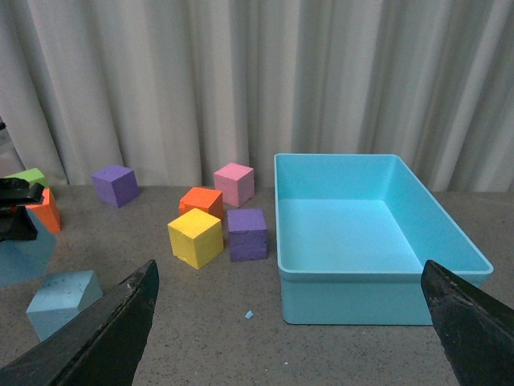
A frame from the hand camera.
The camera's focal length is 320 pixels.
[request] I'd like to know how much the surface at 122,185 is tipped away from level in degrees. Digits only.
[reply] 87
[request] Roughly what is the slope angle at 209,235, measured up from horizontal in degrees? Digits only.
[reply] 89
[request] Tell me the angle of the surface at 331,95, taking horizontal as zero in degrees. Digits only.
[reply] 89
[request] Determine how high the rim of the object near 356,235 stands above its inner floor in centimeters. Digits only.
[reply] 9.6
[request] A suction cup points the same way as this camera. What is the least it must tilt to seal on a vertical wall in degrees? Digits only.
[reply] 29
